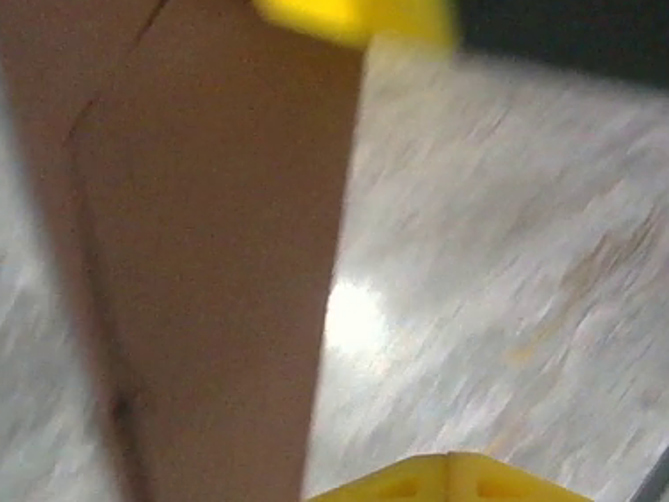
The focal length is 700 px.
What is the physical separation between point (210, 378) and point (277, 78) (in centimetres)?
5.2

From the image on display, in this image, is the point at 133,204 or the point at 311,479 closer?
the point at 133,204

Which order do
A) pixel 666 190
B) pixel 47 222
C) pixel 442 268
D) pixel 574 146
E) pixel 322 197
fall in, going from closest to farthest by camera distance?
pixel 47 222 < pixel 322 197 < pixel 442 268 < pixel 574 146 < pixel 666 190

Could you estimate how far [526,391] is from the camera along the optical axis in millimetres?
173

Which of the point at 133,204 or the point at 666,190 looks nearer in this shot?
the point at 133,204

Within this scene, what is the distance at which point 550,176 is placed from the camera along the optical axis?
0.548 feet

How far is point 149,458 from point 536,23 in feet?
0.29

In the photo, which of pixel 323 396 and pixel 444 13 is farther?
pixel 323 396

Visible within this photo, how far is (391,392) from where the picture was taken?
14.6 centimetres

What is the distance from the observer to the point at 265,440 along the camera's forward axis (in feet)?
0.42

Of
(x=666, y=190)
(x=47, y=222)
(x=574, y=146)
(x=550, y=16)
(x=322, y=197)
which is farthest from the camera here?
(x=666, y=190)

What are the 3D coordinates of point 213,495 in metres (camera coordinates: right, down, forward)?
(-0.020, 0.042, 0.125)

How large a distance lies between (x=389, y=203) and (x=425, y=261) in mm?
16

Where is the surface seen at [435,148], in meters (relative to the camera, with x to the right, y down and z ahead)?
(0.021, -0.021, 0.143)

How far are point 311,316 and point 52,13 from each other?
6.4cm

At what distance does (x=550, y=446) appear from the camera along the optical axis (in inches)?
7.21

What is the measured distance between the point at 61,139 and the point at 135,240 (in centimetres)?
1.8

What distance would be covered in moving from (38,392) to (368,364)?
0.06 metres

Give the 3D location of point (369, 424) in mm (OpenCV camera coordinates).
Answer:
(8, 35, 143)

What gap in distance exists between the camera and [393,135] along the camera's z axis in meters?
0.14

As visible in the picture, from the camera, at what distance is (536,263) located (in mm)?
168

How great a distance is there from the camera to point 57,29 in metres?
0.10

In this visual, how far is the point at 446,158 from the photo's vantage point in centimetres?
14.6
